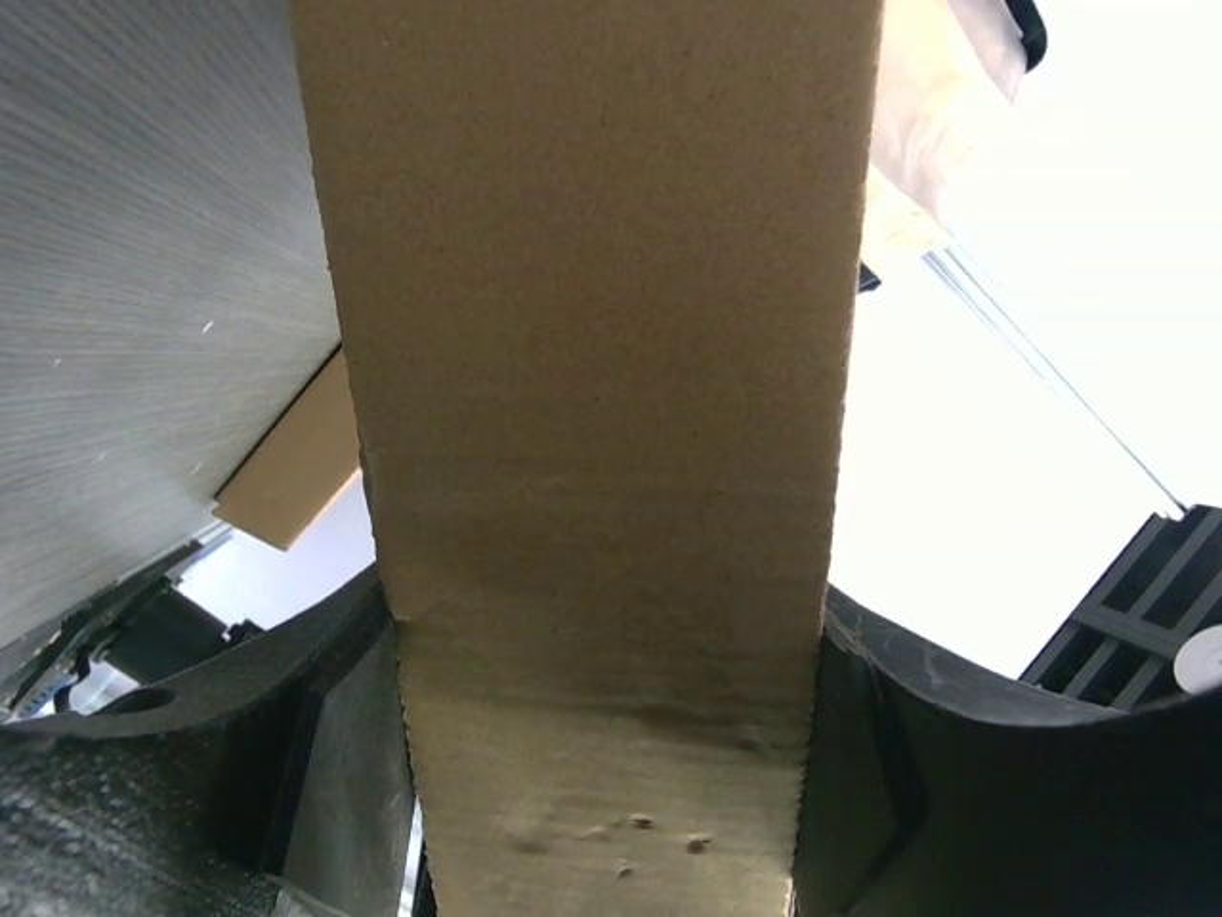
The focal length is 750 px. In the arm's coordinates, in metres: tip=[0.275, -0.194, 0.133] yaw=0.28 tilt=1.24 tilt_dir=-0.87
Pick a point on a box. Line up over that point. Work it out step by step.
Box: pixel (592, 383)
Where the gripper would land: (28, 125)
Offset right in the picture ≈ 0.038 m
Offset up in the picture ≈ 0.055 m, ignoring height (the point only appears below the landing spot because of the viewpoint)
Picture right, in the arm's axes = (cos(yaw), sin(yaw)) = (cos(0.28), sin(0.28)) = (0.961, 0.276)
Picture up, in the arm's axes = (-sin(yaw), cos(yaw)) = (-0.276, 0.961)
Move = offset right × picture right + offset up × picture up = 0.038 × (0.961, 0.276) + 0.055 × (-0.276, 0.961) = (0.021, 0.063) m
New position = tip + move = (0.275, -0.194) + (0.021, 0.063) = (0.296, -0.131) m
Distance to move = √(0.021² + 0.063²) = 0.066 m
Lined up before the move (within 0.02 m)? 0.066 ≥ 0.02, so no
